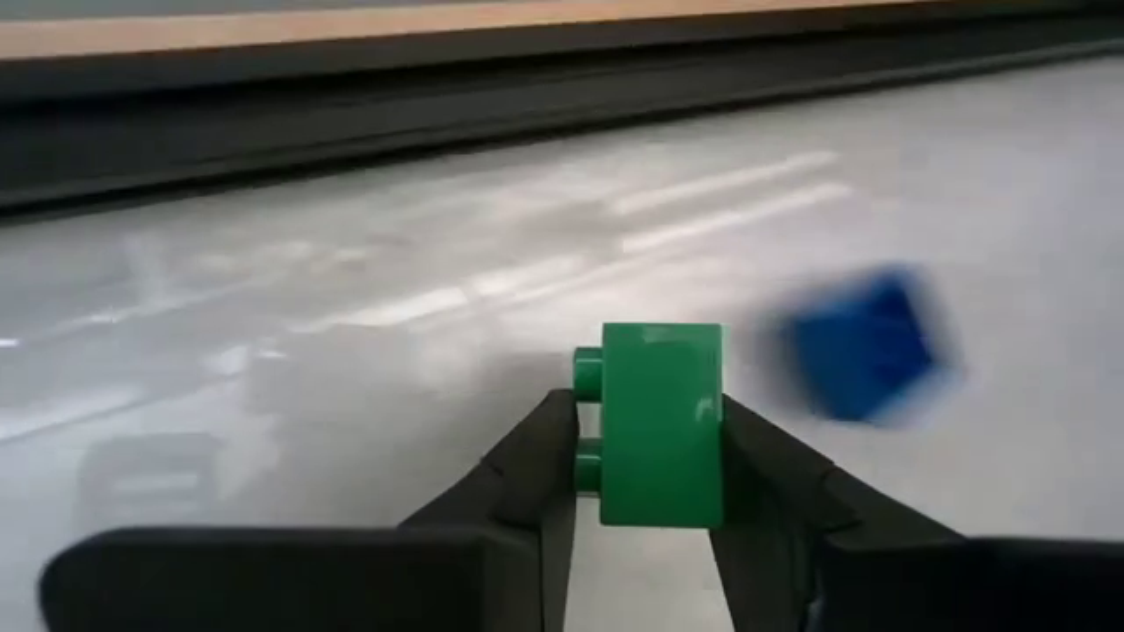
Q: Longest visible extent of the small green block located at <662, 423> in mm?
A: 31
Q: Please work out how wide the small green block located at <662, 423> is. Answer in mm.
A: 18
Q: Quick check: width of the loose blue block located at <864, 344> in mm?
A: 35
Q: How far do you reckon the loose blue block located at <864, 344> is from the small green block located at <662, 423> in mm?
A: 84
